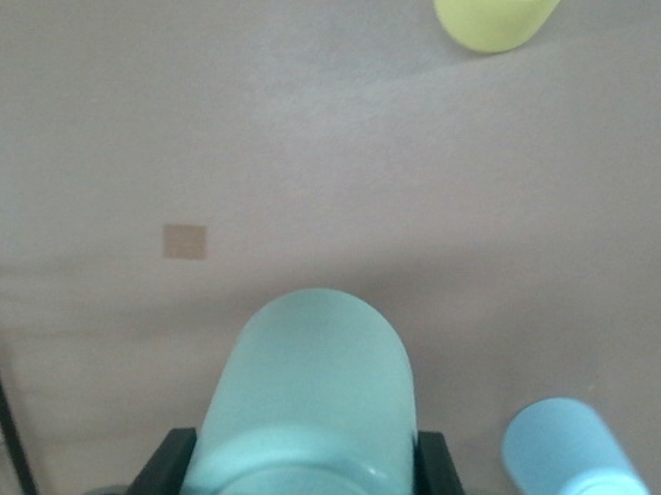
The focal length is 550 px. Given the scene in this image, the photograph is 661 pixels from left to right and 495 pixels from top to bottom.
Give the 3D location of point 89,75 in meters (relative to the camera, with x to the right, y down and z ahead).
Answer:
(-0.159, -0.114, 0.363)

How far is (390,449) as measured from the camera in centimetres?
12.2

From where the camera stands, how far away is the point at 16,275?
384 mm

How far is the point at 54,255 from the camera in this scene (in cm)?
38.1

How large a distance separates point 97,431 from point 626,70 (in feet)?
1.452

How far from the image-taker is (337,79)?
356 millimetres

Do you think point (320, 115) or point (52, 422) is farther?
point (52, 422)

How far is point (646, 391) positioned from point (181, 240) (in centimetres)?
34.2

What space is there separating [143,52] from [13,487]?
0.331m

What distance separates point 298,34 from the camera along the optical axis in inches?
13.93

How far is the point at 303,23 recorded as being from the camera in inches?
13.89

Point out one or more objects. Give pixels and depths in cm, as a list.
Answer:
- pale green cup (298, 453): 11.2 cm
- light blue cup (577, 467): 30.5 cm

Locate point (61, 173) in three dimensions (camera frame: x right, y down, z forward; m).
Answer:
(-0.183, -0.050, 0.373)

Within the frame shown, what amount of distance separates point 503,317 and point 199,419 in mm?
228

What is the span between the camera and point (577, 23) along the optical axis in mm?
345

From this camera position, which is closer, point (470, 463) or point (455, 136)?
point (455, 136)

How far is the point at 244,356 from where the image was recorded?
0.524ft
